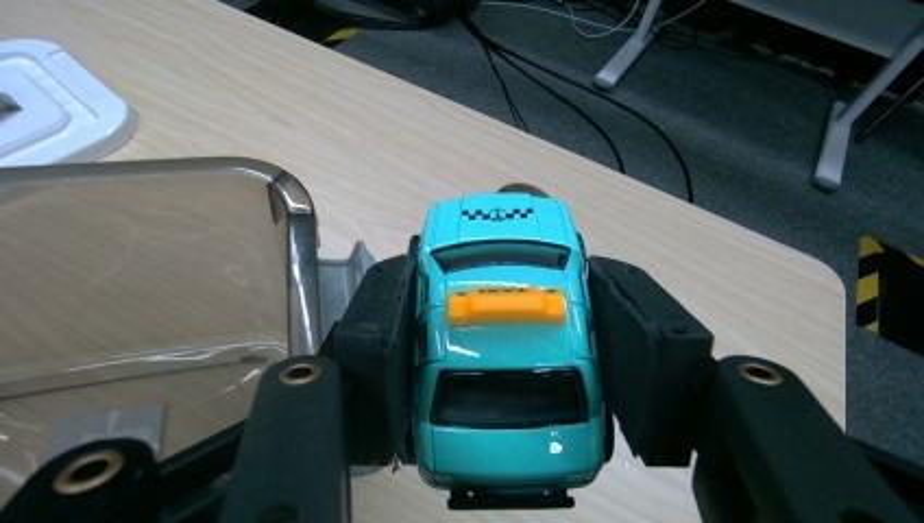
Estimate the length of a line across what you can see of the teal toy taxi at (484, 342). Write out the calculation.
Real size: about 3.0 cm
Edge pixels: (415, 342), (596, 342)
Size in pixels = 596 - 415 = 181 px
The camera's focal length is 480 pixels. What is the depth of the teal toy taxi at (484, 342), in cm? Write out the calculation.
Depth = focal length * real size / size in pixels = 480 * 3.0 / 181 = 8.0 cm
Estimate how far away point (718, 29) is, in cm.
194.8
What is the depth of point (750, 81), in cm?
181.6
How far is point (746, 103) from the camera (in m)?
1.719
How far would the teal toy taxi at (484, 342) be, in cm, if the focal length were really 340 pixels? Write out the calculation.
Depth = focal length * real size / size in pixels = 340 * 3.0 / 181 = 5.6 cm
